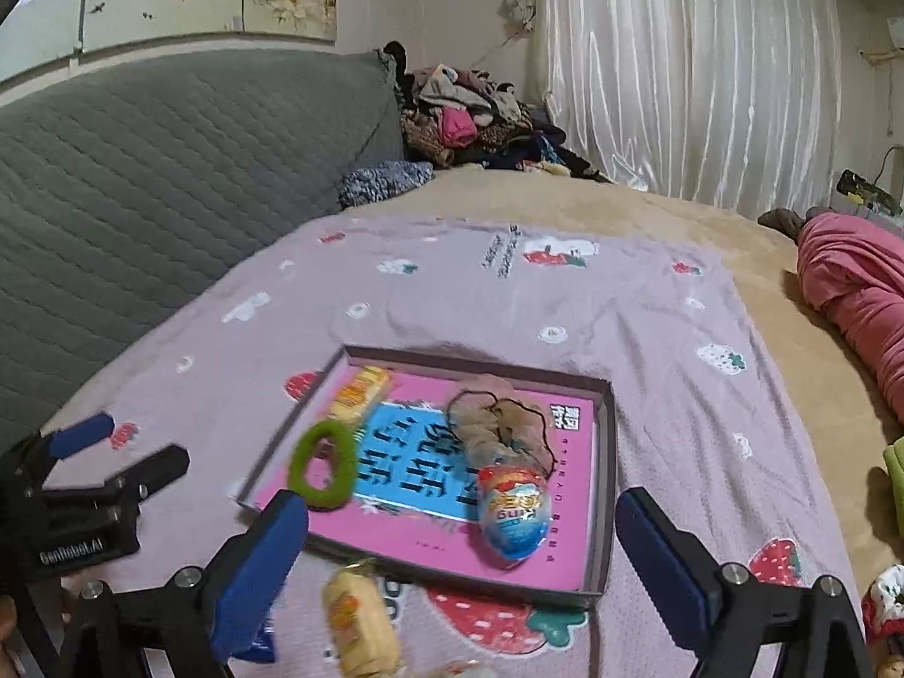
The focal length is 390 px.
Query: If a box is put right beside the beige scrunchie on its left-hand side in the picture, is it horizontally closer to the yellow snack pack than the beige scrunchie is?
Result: yes
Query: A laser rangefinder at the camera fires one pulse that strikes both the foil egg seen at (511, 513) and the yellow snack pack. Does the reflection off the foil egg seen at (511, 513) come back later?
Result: no
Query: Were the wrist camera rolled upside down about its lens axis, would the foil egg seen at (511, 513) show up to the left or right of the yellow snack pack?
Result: left
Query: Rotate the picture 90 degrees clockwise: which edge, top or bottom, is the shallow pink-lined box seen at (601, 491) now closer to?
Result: bottom
